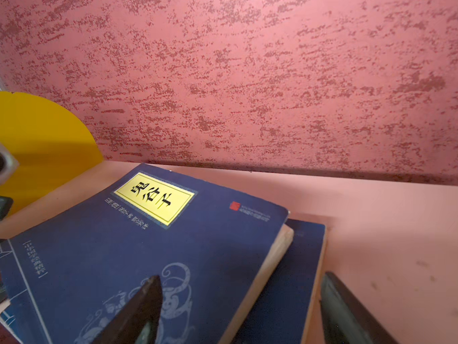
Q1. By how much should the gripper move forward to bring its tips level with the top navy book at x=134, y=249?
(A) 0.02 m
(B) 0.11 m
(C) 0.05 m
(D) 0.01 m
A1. C

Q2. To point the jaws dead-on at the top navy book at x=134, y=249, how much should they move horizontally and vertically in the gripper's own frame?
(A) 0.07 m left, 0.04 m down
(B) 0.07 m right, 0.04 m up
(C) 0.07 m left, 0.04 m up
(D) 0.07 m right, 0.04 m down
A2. A

